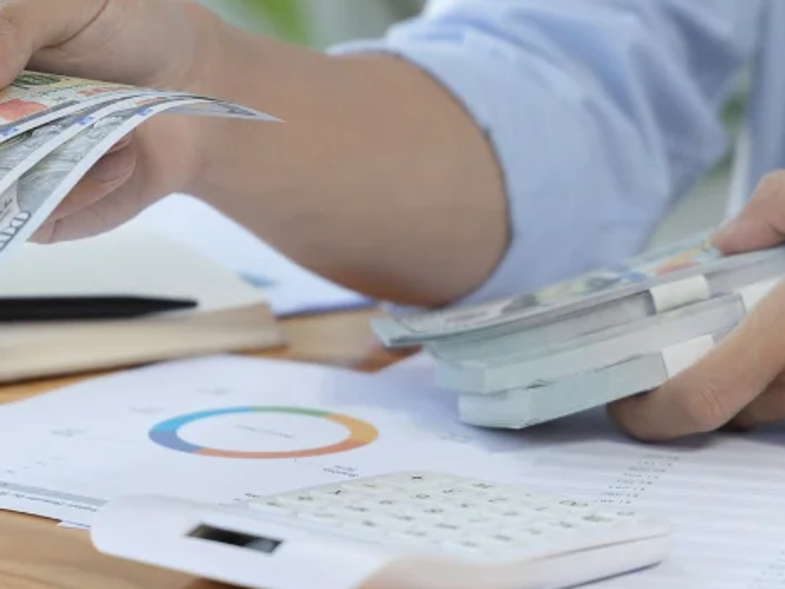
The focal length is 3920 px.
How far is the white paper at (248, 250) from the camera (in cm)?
189.7
